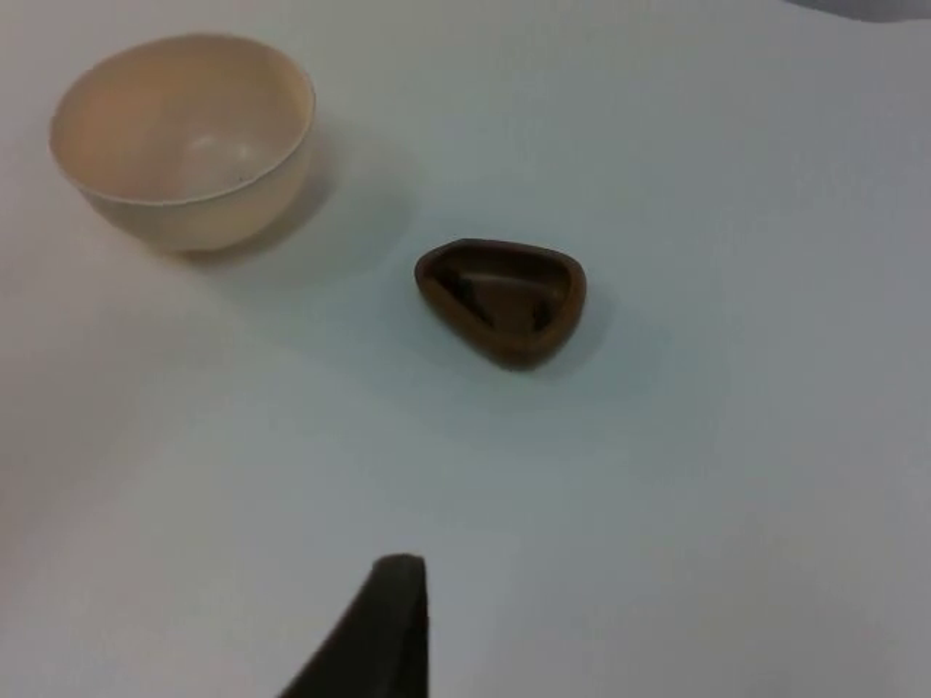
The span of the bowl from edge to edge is 13.8 cm.
